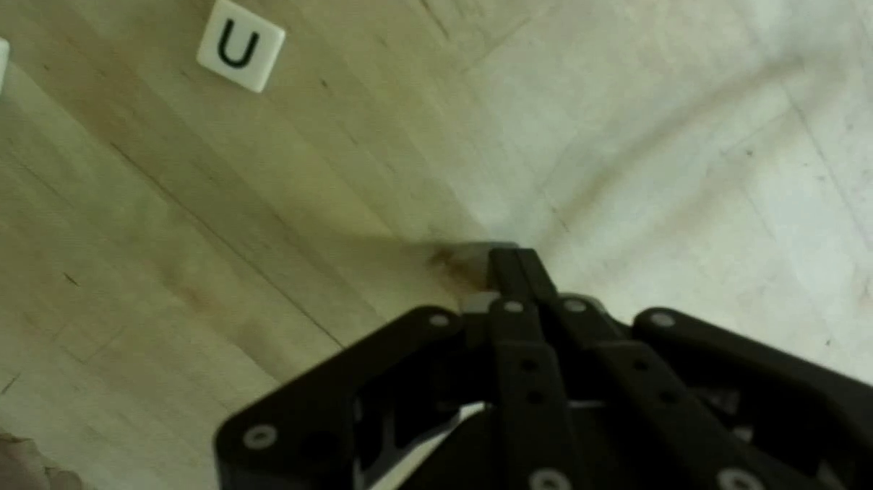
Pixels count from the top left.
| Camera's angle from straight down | 25° |
